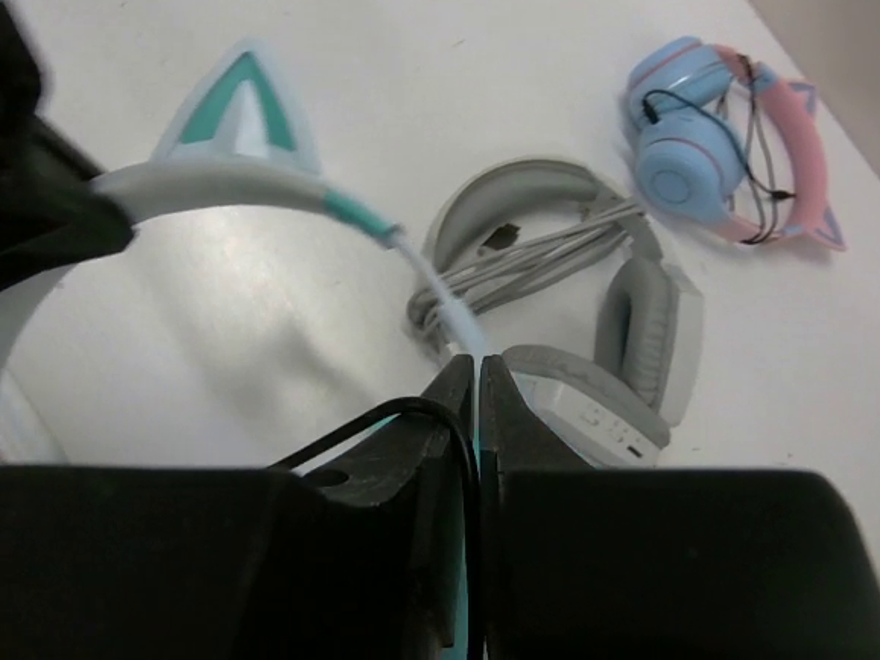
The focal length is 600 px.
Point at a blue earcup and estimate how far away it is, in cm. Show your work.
Position in the image: (687, 169)
Endpoints: (639, 147), (742, 180)
Size in the image = sqrt((742 - 639)^2 + (180 - 147)^2) = 108 px
True size: about 8.3 cm
Distance = focal length * true size / size in the image = 600 * 8.3 / 108 = 46.1 cm
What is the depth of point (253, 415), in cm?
37.6
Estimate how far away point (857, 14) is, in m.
0.533
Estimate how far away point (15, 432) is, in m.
0.338
